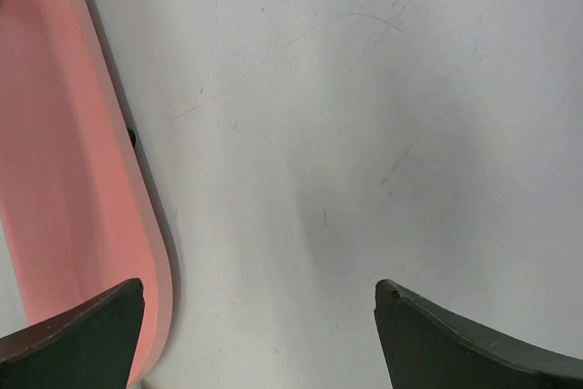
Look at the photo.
1. Turn this picture through a full turn: is the pink board at pixel (83, 234) then on the right or left of it?
left
2. With the camera held level facing north, which way from centre lies the pink board at pixel (83, 234), east or west?
west
